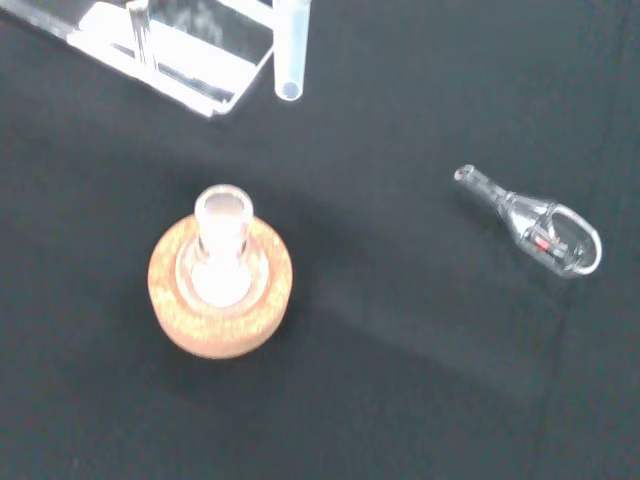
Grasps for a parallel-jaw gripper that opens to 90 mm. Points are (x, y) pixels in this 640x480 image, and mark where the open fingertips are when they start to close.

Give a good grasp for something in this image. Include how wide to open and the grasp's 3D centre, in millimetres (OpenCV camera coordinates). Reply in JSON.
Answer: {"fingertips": [[154, 212], [291, 220]], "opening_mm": 69, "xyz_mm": [-51, -13, 314]}

